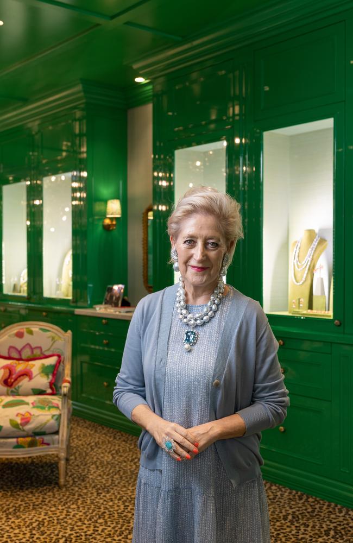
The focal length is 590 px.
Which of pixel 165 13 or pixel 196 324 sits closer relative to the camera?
pixel 196 324

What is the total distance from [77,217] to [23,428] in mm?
2376

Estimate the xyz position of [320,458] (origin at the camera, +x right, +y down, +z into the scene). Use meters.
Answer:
(0.86, 1.11, 3.49)

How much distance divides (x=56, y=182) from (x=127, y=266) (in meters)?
1.14

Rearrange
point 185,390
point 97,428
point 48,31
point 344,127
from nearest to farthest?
point 185,390 → point 344,127 → point 48,31 → point 97,428

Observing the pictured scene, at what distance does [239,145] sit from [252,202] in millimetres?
401

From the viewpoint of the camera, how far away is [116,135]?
5.57 m

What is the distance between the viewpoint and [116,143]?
219 inches

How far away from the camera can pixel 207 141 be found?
13.5 feet

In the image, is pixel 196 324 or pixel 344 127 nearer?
pixel 196 324

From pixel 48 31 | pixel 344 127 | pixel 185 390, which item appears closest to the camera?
pixel 185 390

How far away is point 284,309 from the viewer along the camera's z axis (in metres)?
3.82

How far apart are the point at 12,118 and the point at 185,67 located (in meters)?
2.77

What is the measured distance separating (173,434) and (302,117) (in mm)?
2529

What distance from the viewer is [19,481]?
380 cm

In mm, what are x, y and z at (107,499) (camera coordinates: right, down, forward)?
(-406, 1351, 3467)

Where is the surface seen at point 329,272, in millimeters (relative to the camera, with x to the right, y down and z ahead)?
(930, 8, 3553)

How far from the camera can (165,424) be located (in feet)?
5.00

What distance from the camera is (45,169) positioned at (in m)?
5.98

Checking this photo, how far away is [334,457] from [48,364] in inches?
79.2

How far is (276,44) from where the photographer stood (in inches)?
143

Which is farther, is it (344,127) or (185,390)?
(344,127)

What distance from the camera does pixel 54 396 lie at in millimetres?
4105
